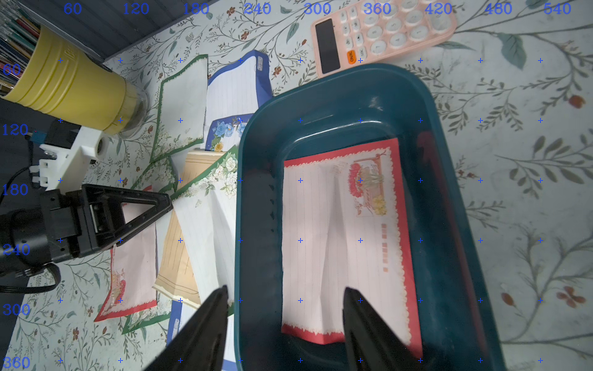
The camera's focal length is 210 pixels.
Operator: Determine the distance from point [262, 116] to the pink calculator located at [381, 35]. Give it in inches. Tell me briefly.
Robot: About 6.2 inches apart.
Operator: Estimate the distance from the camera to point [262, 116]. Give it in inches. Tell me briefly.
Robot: 8.3 inches from the camera.
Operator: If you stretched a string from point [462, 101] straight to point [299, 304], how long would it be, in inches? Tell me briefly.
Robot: Roughly 9.3 inches.
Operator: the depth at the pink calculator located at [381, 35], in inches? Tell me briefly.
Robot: Maybe 9.0 inches.
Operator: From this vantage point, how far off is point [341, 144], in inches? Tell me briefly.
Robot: Approximately 8.9 inches.
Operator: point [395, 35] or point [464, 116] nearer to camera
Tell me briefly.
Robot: point [464, 116]
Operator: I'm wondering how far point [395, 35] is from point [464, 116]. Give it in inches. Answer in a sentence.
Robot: They're about 4.2 inches apart.
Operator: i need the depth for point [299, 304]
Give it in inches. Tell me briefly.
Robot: Around 8.0 inches.
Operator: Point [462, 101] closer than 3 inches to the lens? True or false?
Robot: false
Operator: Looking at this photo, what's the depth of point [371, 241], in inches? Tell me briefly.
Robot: Looks like 7.7 inches.
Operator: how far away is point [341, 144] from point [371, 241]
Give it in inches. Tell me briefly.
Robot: Estimated: 3.8 inches.
